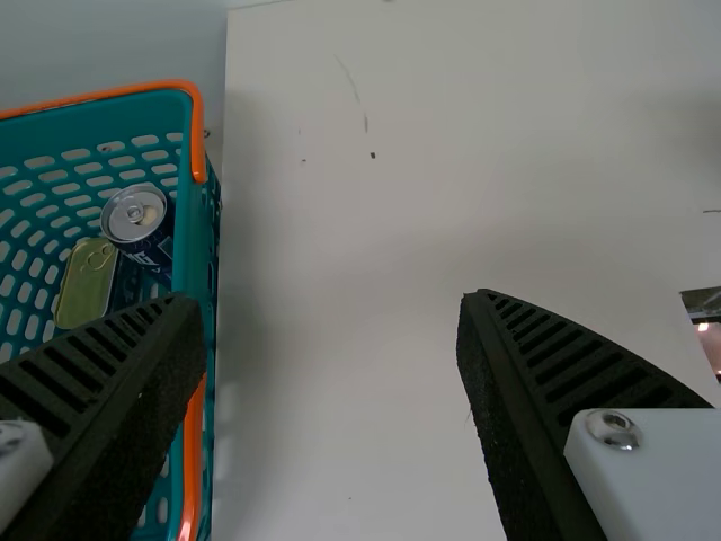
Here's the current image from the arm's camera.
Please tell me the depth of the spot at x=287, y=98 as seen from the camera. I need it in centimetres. 40.2 cm
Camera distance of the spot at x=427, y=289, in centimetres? 30.8 cm
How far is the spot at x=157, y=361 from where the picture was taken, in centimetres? 9.1 cm
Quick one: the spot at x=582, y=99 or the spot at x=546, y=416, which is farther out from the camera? The spot at x=582, y=99
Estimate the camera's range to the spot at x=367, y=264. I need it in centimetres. 32.1 cm
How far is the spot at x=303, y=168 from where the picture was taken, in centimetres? 36.5 cm
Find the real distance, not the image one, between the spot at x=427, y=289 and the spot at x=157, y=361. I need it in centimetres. 23.5 cm
